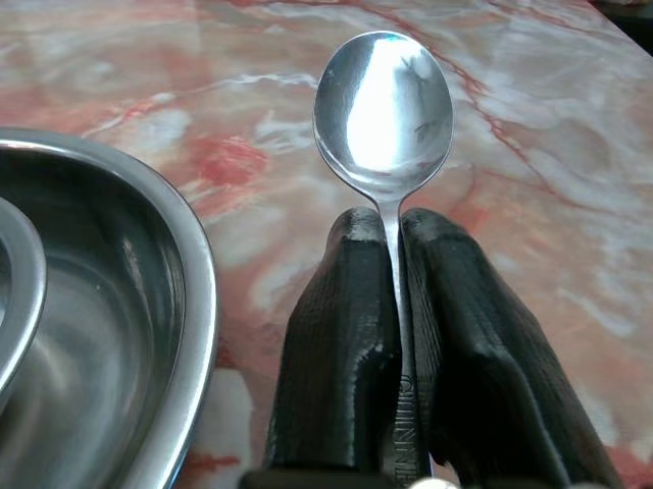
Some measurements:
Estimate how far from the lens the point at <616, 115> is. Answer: 290mm
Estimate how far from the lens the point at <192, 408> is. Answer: 85mm
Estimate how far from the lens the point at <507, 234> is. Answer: 194mm
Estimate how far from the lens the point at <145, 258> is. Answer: 129mm
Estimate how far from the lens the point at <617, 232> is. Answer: 202mm
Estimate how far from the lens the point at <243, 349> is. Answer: 138mm
